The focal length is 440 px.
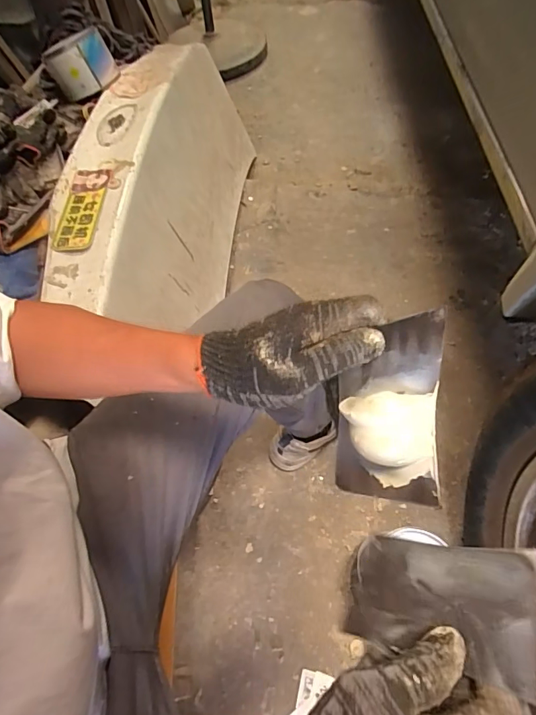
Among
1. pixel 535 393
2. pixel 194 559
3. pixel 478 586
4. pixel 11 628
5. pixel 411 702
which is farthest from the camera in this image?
pixel 194 559

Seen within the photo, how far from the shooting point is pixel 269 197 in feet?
3.94

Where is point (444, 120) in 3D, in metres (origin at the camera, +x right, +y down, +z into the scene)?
(0.545, -0.732, 1.372)

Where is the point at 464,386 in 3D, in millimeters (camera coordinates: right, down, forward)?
(453, 68, 1007)

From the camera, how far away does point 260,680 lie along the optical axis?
0.72m

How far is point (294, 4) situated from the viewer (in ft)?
4.88

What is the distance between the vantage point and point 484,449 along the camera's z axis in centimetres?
72.0

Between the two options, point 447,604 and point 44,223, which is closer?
point 447,604

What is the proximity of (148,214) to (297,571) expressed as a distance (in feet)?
2.27

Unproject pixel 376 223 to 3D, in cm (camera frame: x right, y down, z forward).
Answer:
(30.1, -37.0, 122.2)

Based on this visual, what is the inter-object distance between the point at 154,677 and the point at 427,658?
0.902ft

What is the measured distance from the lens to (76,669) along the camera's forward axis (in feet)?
1.03

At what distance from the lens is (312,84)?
141.1 centimetres

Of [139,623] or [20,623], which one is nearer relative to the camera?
[20,623]

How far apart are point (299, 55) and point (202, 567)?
1521mm

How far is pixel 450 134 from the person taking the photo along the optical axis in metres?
1.36

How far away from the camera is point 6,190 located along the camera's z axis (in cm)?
69.4

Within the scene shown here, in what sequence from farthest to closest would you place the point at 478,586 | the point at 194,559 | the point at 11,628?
the point at 194,559, the point at 11,628, the point at 478,586

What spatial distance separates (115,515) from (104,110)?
0.69 m

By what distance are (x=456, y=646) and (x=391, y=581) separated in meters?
0.06

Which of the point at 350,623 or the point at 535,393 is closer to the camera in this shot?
the point at 350,623

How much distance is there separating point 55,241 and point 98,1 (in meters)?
0.72

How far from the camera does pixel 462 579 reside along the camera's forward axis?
26.4 cm
